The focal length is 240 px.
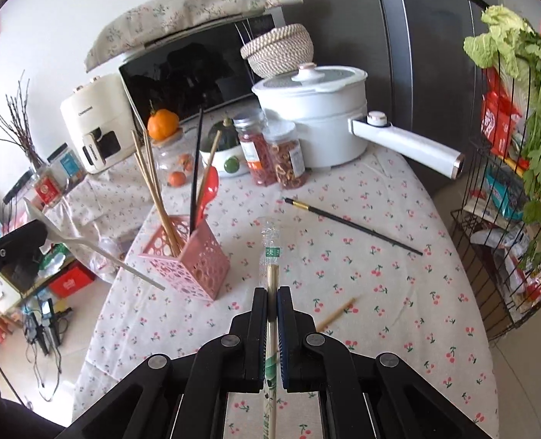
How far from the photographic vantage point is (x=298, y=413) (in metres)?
0.178

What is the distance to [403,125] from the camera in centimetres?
52.5

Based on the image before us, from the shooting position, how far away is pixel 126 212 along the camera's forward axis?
69.4 cm

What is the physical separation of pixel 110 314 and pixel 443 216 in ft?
3.145

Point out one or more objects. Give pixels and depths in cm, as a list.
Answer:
- pink basket (191, 259): 26.5 cm
- loose wooden chopstick (340, 310): 25.8 cm
- cherry-print tablecloth (386, 309): 24.0 cm
- black chopstick (353, 224): 34.4 cm

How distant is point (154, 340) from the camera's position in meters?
0.278

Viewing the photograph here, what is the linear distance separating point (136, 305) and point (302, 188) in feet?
1.202

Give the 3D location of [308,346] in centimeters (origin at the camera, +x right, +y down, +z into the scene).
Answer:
(1.3, 4.3, 7.2)

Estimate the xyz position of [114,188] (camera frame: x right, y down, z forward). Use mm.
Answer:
(-504, -107, 644)

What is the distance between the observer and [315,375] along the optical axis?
0.206 ft

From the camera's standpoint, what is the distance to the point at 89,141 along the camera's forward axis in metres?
0.502

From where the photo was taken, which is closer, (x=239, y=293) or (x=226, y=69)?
(x=239, y=293)

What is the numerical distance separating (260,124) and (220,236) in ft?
0.683

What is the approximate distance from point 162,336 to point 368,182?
1.416 feet

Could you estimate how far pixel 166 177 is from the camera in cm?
56.0

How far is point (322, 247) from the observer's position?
1.097 ft

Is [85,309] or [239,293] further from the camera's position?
[85,309]

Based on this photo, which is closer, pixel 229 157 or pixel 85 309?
pixel 229 157
